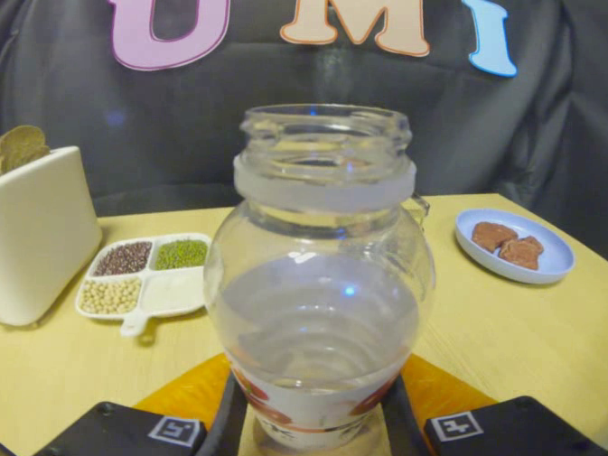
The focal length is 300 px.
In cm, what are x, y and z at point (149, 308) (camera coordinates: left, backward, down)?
(13.9, -23.0, 8.1)

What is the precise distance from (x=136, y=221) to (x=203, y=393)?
1.335 feet

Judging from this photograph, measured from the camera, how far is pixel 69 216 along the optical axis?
0.860 ft

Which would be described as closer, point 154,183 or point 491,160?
point 154,183

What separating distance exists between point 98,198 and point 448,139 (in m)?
0.826

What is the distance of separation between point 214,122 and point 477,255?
0.522 m

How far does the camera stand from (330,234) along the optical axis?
0.224 ft

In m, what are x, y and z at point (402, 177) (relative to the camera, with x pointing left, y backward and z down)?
(-0.023, -0.067, -0.014)

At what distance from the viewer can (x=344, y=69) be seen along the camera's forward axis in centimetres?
51.7

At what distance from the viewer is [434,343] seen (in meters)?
0.219

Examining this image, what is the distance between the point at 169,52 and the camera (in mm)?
435

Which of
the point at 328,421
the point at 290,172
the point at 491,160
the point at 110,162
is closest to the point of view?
the point at 290,172

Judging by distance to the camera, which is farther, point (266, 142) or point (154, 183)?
point (154, 183)

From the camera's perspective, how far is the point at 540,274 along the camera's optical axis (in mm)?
261

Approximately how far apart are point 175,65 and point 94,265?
0.447 m

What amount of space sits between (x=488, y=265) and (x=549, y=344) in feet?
0.462

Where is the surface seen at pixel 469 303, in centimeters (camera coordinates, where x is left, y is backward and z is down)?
(-17.3, -26.7, 9.1)

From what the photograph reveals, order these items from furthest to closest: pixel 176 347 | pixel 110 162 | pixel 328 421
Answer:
pixel 110 162 > pixel 176 347 > pixel 328 421

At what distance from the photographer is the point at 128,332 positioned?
195 mm

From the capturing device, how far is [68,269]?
0.825ft

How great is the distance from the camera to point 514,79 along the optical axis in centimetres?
55.7

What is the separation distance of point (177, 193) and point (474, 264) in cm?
56.5
